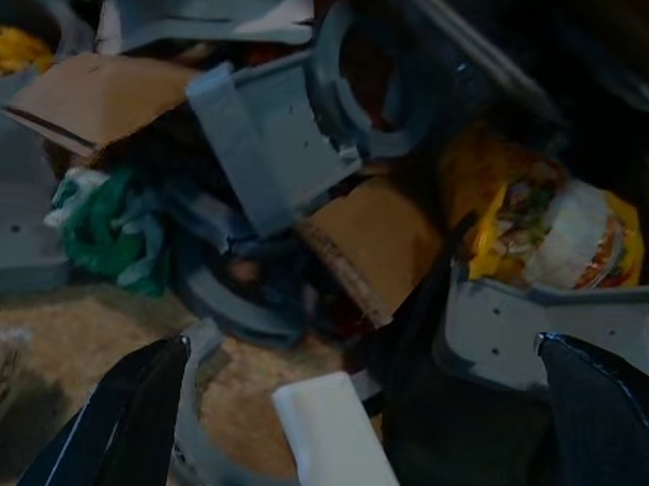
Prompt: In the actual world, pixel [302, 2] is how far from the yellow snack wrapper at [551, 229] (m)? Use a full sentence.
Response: Pixel [302, 2] and the yellow snack wrapper at [551, 229] sit about 0.128 m from each other.

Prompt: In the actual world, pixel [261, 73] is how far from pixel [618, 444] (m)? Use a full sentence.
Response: Pixel [261, 73] and pixel [618, 444] sit about 0.151 m from each other.

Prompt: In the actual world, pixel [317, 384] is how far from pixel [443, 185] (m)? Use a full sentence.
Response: Pixel [317, 384] and pixel [443, 185] sit about 0.123 m from each other.

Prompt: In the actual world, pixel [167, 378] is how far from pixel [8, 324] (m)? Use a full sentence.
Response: Pixel [167, 378] and pixel [8, 324] sit about 0.081 m from each other.

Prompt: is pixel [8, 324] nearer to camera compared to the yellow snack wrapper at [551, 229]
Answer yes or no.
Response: yes

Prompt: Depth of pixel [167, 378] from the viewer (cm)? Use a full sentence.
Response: Pixel [167, 378] has a depth from the camera of 9.5 cm.

